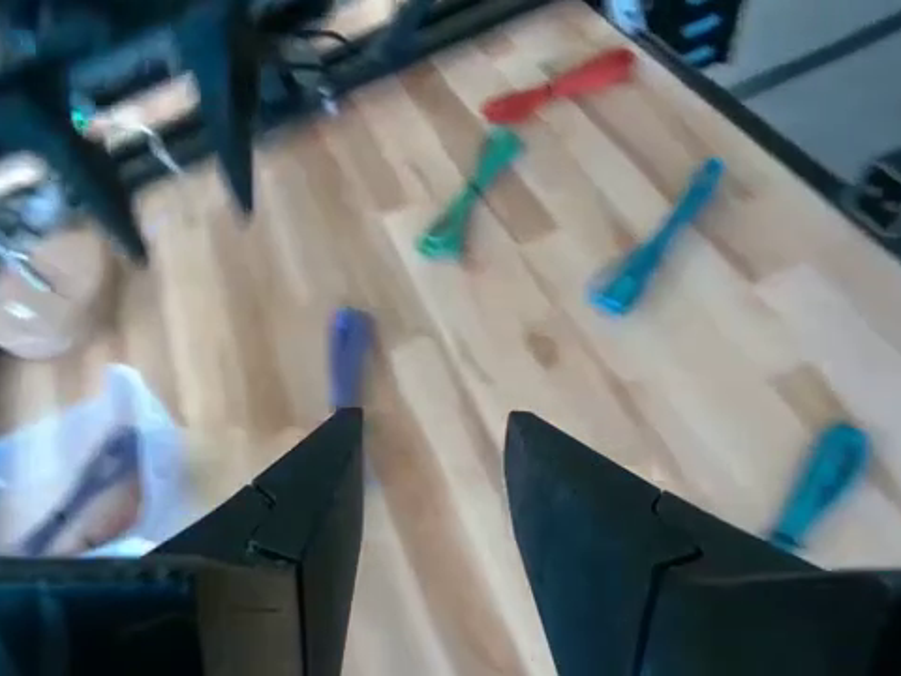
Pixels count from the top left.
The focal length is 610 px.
1. Estimate the camera's range to the blue plug at pixel (620, 282). Roughly is fine. Write numbers in words.
Forty-six centimetres.
2. How far do I shift left or right to line up with the blue plug at pixel (620, 282)? Roughly is fine. Write numbers in words.
Seventeen centimetres to the right.
